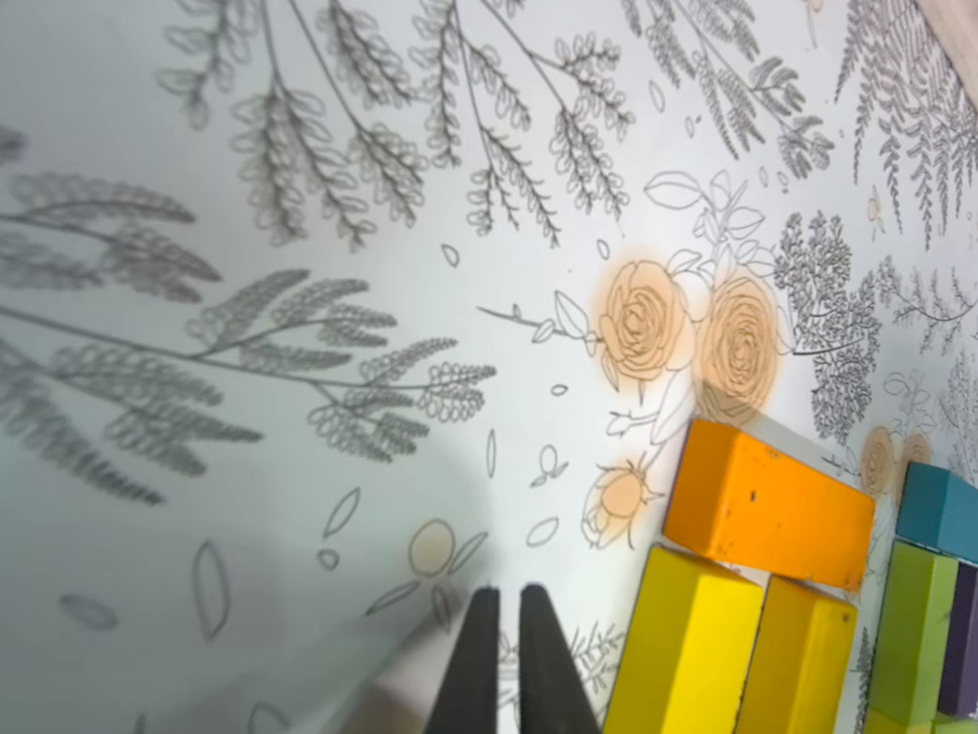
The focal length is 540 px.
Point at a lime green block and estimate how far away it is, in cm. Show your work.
Pixel: (921, 574)
Endpoints: (878, 630), (945, 640)
Span in pixels = sqrt((945 - 878)^2 + (640 - 630)^2) = 68 px
True span ≈ 2.5 cm
Distance = focal length * true span / span in pixels = 540 * 2.5 / 68 = 19.9 cm
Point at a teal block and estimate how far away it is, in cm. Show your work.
Pixel: (948, 517)
Endpoints: (940, 552), (965, 481)
Span in pixels = sqrt((965 - 940)^2 + (552 - 481)^2) = 75 px
True span ≈ 3.1 cm
Distance = focal length * true span / span in pixels = 540 * 3.1 / 75 = 22.3 cm
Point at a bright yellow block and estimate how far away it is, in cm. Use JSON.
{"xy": [682, 671], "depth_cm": 11.8}
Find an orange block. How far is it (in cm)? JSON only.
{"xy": [757, 511], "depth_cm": 13.3}
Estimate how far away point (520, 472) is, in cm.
10.6
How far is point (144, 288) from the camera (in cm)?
6.9
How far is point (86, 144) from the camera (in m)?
0.065
